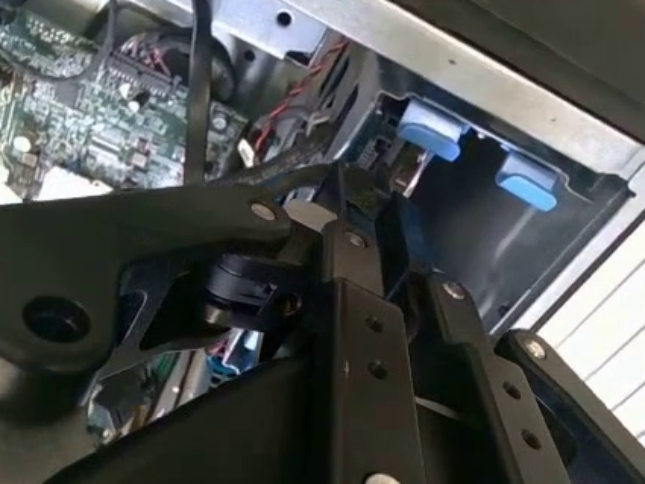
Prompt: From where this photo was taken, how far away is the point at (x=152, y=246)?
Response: 8.9cm

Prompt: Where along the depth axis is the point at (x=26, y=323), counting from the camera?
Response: 6.8cm

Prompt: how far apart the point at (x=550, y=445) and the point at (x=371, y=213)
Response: 7.4cm

